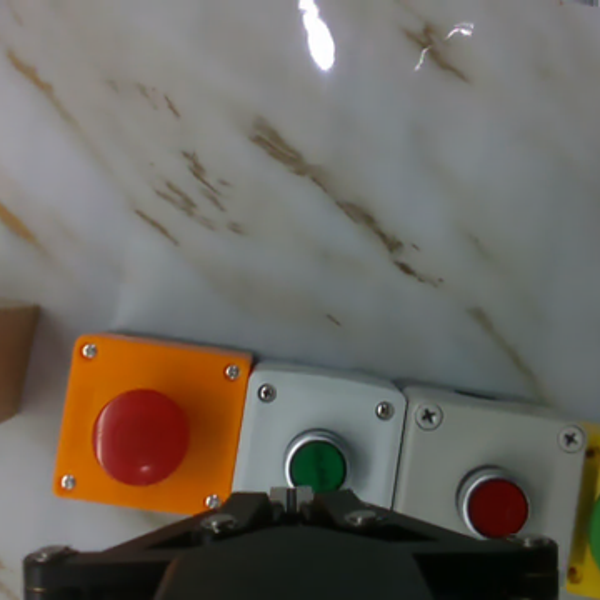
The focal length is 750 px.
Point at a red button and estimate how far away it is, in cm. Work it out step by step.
Pixel: (142, 424)
Edges: (107, 472), (175, 403)
Apparent size = √((175 - 107)² + (472 - 403)²) = 97 px
Real size ≈ 3.9 cm
Depth = focal length · real size / apparent size = 750 · 3.9 / 97 = 30.2 cm
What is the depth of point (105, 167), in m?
0.395
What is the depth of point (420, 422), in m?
0.317
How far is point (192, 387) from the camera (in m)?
0.332
